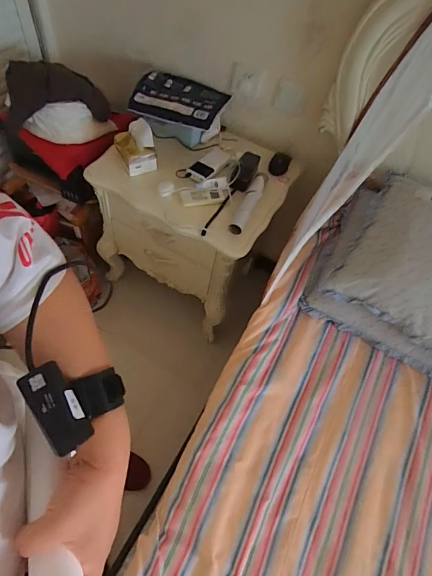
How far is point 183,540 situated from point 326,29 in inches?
49.80

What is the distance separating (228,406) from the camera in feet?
2.771

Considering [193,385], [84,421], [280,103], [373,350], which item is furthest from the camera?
[193,385]

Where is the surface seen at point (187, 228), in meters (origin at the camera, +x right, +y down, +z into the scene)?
(-0.086, -0.171, 1.066)

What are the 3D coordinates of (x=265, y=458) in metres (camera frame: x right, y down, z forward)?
(0.105, 0.369, 0.824)

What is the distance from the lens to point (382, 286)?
0.889 meters

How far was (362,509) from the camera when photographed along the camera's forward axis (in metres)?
0.814

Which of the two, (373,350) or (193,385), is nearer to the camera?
(373,350)

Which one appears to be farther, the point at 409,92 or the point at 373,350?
the point at 373,350

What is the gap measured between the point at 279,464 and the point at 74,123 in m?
1.103

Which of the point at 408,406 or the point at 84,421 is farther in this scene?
the point at 408,406

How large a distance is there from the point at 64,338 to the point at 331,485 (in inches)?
28.96

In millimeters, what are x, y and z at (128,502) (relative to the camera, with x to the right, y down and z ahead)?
(-282, 681, 1167)

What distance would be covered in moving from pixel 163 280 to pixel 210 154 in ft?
1.588

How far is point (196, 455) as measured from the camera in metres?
0.802

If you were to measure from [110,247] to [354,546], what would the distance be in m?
1.156

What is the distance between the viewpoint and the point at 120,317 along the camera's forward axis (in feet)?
5.411

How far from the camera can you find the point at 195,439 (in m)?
0.834

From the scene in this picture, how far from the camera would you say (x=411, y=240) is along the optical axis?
0.910 metres

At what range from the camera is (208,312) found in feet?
4.636

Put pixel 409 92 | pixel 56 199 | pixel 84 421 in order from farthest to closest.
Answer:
pixel 56 199
pixel 409 92
pixel 84 421

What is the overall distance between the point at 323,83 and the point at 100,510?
1214mm

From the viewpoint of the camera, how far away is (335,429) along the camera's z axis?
34.95 inches
